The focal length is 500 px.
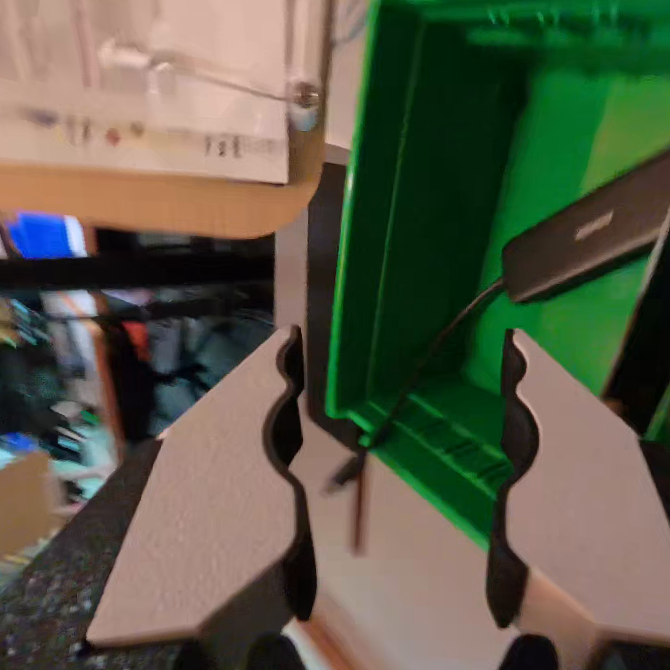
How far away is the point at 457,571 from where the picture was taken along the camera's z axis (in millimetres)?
369

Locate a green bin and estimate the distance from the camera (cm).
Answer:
(453, 189), 27.8 cm

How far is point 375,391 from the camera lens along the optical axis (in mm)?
304

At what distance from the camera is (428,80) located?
246 mm

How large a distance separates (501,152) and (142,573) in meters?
0.282

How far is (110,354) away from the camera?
70.18 inches

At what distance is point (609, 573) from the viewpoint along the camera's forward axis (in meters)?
0.061

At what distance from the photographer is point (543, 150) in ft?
0.877

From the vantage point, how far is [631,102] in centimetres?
22.6

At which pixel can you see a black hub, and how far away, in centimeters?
[600, 228], 22.5 centimeters

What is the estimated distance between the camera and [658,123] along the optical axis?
217mm

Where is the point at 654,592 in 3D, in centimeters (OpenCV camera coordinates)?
(4.3, 3.5, 5.7)

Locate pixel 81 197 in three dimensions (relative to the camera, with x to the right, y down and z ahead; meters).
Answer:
(-0.128, -0.069, 0.293)
